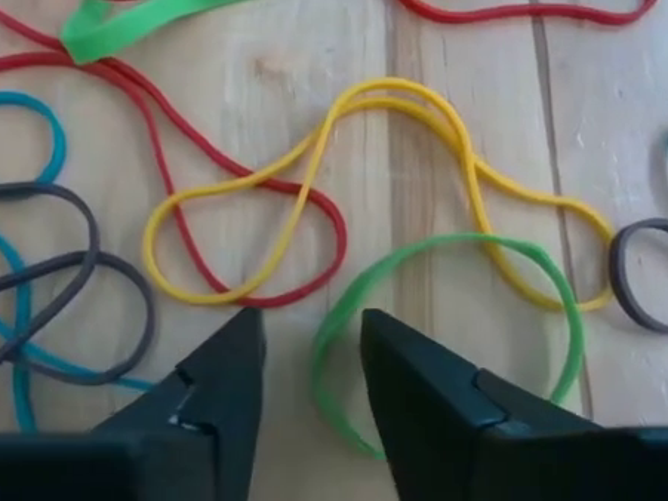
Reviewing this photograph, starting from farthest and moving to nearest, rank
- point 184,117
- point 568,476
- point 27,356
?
point 184,117 → point 27,356 → point 568,476

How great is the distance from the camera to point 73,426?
95 millimetres

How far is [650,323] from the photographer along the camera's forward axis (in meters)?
0.124

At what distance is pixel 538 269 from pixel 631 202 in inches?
1.31

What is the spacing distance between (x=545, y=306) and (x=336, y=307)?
51mm

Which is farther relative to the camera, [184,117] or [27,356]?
[184,117]

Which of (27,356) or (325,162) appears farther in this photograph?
(325,162)

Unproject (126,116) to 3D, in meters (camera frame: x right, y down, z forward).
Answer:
(-0.052, -0.033, 0.115)

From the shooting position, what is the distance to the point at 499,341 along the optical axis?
4.62 inches

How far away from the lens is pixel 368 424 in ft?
0.352

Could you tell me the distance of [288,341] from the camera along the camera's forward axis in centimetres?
10.8

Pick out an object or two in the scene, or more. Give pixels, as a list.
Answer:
- green band [323,344]

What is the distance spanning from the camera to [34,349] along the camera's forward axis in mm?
96

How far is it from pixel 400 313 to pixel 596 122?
0.077 m

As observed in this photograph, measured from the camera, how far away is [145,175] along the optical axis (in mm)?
112

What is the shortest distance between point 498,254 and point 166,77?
0.309 ft

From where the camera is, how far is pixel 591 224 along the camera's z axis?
0.130m

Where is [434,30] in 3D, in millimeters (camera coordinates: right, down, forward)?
(27, -61, 138)
